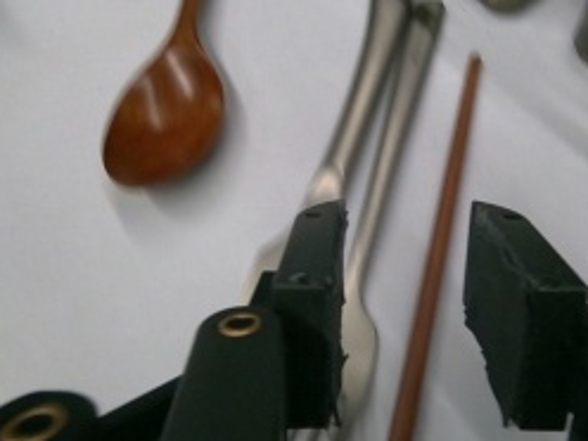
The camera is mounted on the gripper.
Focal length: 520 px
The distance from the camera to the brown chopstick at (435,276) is 15.4 cm.
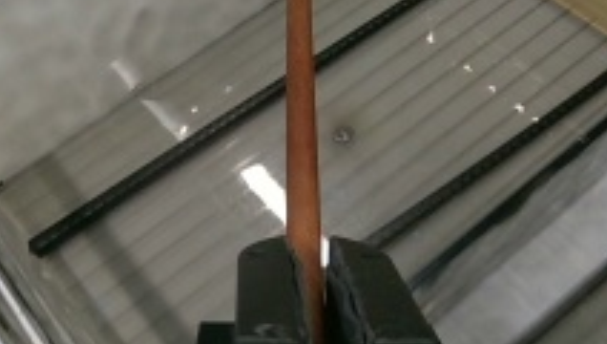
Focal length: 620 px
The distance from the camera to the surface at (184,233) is 22.7 cm.
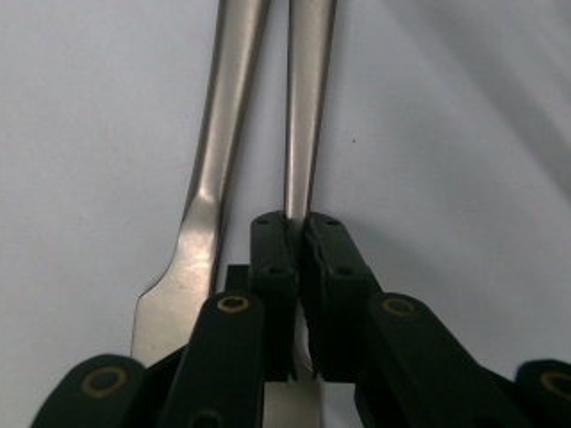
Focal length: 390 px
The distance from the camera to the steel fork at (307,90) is 10.2 cm.
